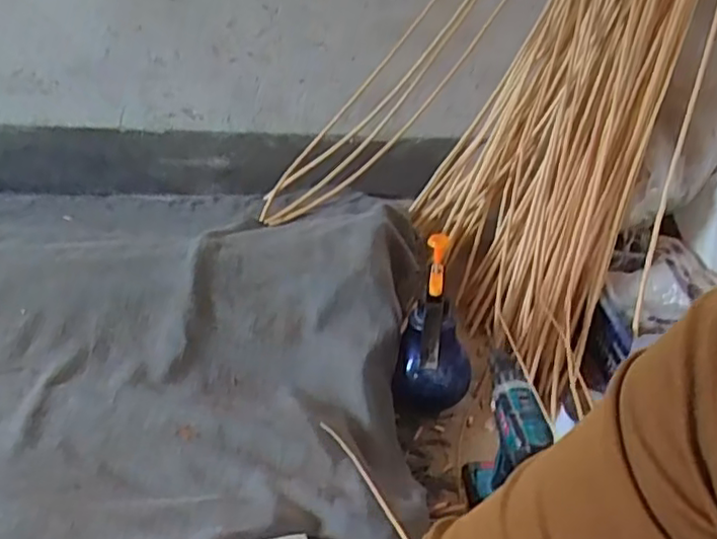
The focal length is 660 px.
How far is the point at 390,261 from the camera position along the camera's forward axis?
107.4 cm

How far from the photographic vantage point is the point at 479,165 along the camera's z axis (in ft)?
4.160

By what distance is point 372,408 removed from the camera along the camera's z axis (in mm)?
892

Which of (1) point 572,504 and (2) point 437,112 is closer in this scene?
(1) point 572,504

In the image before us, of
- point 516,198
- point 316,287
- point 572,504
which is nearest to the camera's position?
point 572,504

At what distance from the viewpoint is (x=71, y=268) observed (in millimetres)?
1044

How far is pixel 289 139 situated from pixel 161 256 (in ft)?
1.424

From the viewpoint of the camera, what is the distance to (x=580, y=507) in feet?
0.936

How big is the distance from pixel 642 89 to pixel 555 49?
0.542 ft

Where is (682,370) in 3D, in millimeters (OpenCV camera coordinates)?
(128, 40, 262)

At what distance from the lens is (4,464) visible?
2.572 feet

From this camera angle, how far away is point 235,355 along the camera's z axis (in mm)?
994

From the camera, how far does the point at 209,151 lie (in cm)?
136.5

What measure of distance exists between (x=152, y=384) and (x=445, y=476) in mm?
443

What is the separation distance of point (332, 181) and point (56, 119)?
0.552 m

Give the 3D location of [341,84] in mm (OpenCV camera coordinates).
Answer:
(-31, -340, 1220)

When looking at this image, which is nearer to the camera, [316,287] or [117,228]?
[316,287]

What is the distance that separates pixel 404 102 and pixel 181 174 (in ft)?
1.675

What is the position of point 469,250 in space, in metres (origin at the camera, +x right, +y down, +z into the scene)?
(0.216, -0.037, 1.294)

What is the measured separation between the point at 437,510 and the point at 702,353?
65.5 cm

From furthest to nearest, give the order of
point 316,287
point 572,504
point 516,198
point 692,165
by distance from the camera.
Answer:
point 516,198, point 692,165, point 316,287, point 572,504

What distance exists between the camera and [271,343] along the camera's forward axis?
1.005m
